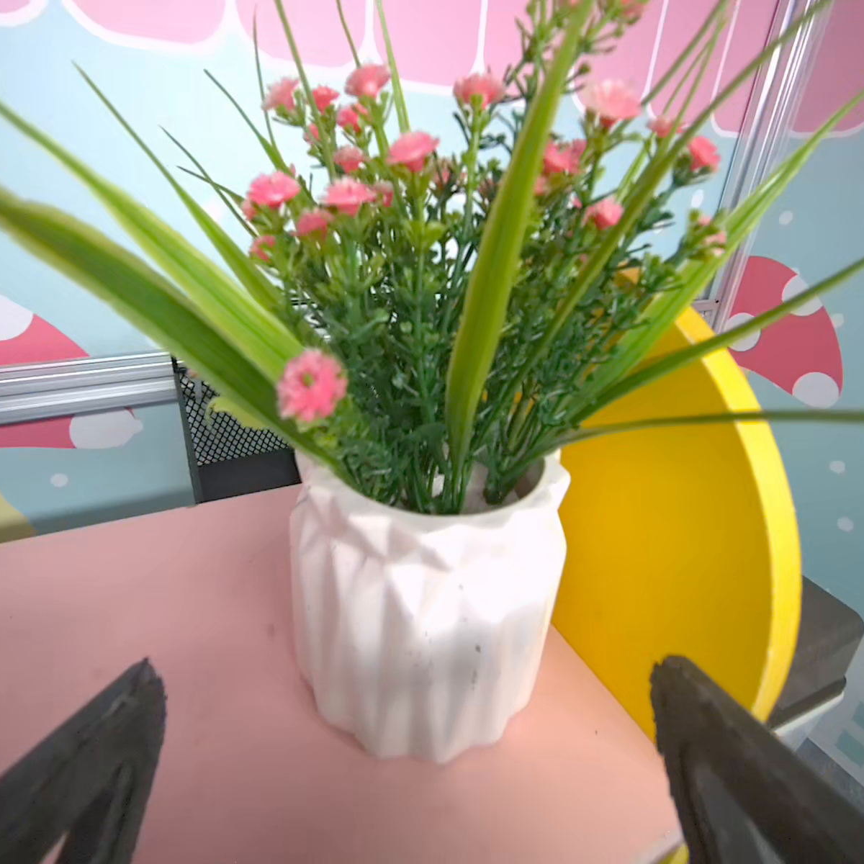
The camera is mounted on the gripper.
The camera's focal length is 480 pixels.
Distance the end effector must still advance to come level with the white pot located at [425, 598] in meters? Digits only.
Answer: 0.029
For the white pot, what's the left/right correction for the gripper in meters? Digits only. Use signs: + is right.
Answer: 0.005
